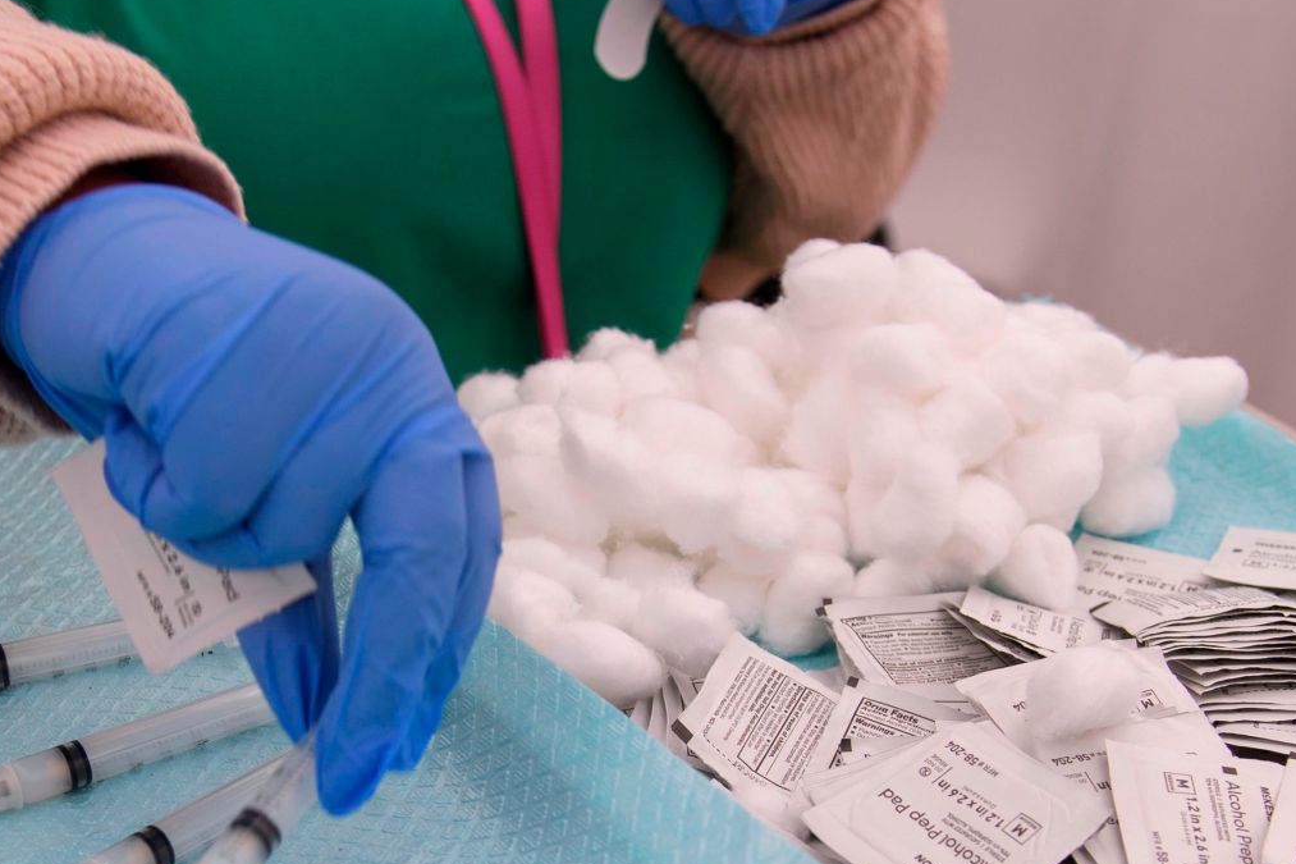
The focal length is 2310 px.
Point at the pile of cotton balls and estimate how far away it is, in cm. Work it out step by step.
Location: (819, 465)
Endpoints: (504, 530), (1237, 373)
Size in pixels = sqrt((1237 - 504)**2 + (530 - 373)**2) = 750 px
Real size ~ 17.4 cm
Depth = focal length * real size / size in pixels = 2310 * 17.4 / 750 = 53.6 cm
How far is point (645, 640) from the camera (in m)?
0.511
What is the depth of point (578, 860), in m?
0.431
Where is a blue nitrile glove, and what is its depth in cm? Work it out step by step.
Location: (268, 448)
Endpoints: (85, 193), (452, 685)
Size in pixels = sqrt((452 - 85)**2 + (685 - 193)**2) = 614 px
Real size ~ 11.1 cm
Depth = focal length * real size / size in pixels = 2310 * 11.1 / 614 = 41.8 cm
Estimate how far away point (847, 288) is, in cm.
55.0
